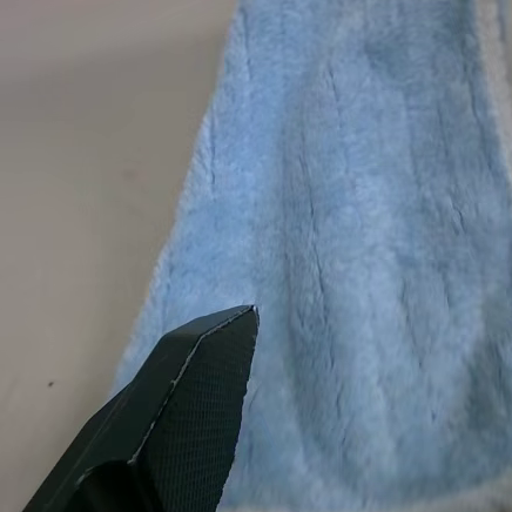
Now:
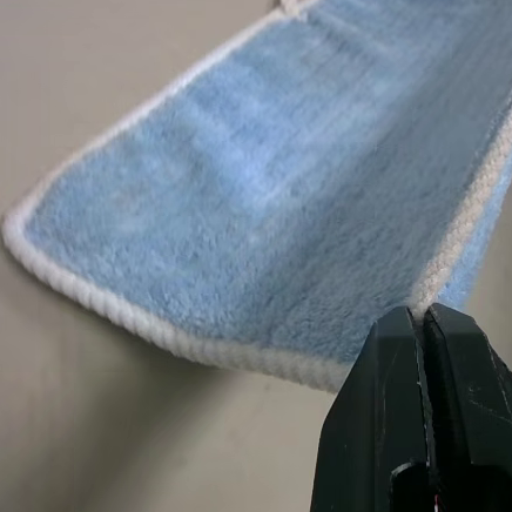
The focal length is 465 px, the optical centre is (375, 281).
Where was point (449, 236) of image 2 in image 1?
moved
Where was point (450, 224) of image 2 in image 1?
moved
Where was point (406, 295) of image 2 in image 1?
moved
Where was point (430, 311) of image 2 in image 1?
on the gripper
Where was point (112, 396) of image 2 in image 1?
out of view
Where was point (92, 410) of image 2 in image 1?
out of view
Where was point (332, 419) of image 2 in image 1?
on the gripper
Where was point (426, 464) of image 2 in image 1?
on the gripper
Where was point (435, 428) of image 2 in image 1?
on the gripper
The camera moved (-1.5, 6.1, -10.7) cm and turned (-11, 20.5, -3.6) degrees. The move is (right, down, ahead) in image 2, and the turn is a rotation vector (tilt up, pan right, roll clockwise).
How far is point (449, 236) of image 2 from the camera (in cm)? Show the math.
Match in image 1: it moved, so can't triangulate
Depth by eye ≈ 10.6 cm
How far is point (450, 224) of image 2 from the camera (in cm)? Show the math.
Match in image 1: it moved, so can't triangulate
Depth by eye ≈ 11.0 cm
